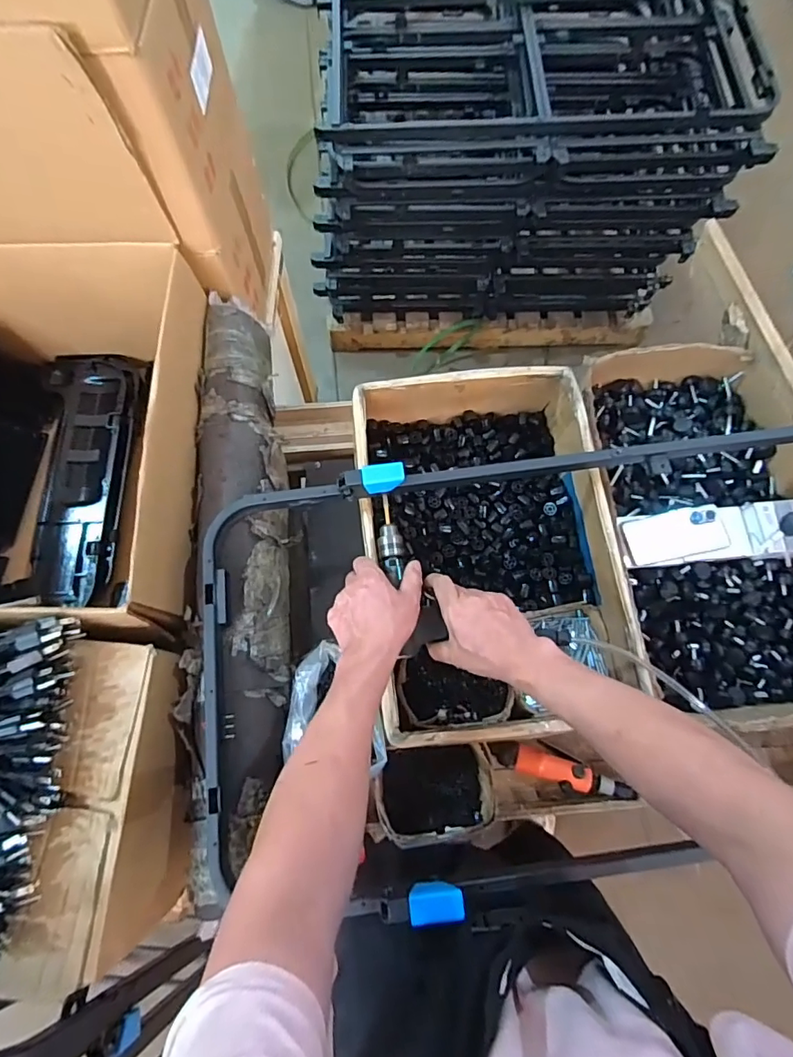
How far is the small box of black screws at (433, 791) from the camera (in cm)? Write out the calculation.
Endpoints: (374, 797), (494, 797)
Actual span ≈ 17.7 cm
Span in the image = 494 − 374 = 120 px
Focal length ≈ 510 px
Depth = focal length × actual span / span in the image = 510 × 17.7 / 120 = 75.2 cm
